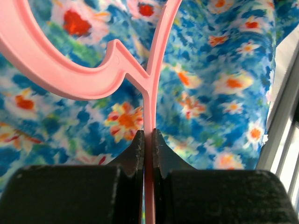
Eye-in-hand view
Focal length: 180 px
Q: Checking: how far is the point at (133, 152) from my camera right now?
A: 0.098 metres
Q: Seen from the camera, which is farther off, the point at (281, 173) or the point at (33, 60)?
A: The point at (281, 173)
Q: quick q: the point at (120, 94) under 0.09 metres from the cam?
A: No
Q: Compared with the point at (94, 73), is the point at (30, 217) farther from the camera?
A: No
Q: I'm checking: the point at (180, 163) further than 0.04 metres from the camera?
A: Yes
